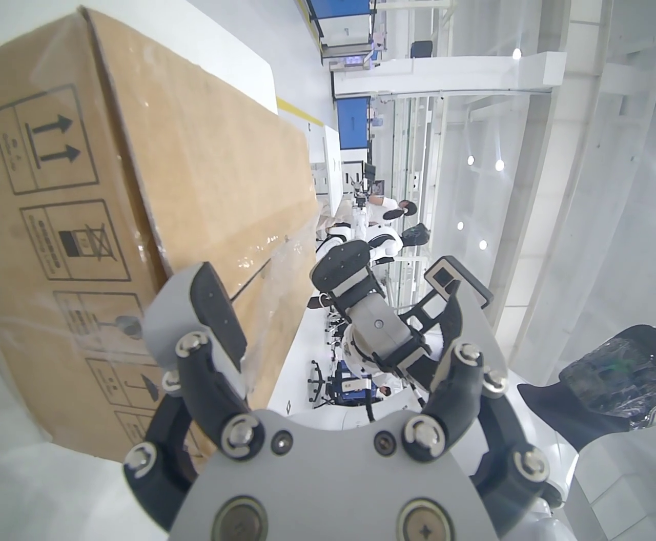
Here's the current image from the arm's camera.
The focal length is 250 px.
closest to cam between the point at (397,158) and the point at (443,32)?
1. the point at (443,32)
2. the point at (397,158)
1
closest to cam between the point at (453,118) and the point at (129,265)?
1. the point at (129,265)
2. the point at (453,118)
1
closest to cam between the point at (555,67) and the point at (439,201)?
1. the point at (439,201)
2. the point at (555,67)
2
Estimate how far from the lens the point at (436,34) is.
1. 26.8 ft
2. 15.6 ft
2
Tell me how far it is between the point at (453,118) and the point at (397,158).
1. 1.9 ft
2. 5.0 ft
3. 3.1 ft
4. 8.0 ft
2
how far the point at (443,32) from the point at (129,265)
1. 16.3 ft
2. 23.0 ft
2
